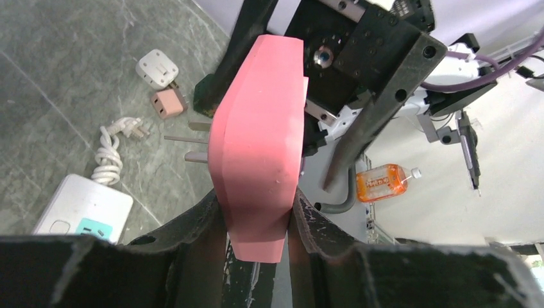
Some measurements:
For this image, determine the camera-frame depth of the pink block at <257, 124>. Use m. 0.096 m
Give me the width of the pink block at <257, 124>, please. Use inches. 1.3 in
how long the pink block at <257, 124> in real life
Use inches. 4.8 in
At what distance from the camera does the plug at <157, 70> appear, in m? 0.467 m
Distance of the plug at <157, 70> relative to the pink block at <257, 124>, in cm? 43.7 cm
